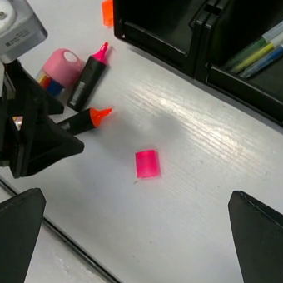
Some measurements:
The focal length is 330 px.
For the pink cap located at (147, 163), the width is 0.030 m.
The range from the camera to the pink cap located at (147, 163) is 0.383 m.
